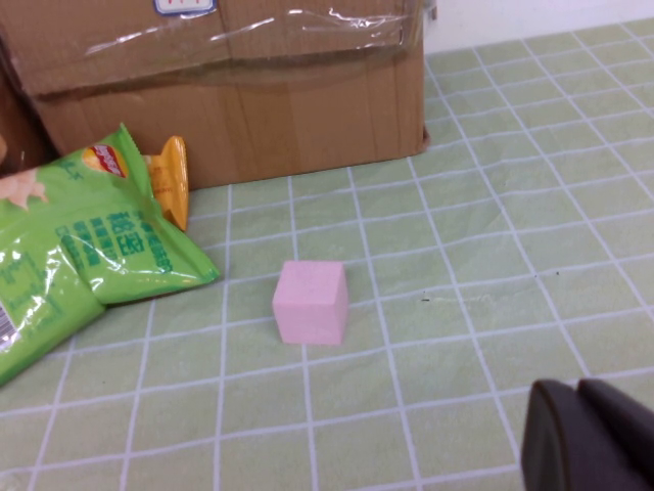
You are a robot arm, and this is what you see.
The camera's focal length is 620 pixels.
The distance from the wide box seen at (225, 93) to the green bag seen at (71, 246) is 6.2 in.
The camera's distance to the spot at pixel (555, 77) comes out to 23.1 in.
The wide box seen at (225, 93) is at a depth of 18.3 in.
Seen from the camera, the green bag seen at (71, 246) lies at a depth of 15.8 in.
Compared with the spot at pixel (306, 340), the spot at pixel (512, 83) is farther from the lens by 8.3 in.
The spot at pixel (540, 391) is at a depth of 4.4 in.
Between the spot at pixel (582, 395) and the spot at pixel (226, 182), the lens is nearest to the spot at pixel (582, 395).
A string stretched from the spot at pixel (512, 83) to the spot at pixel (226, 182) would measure 11.3 in.
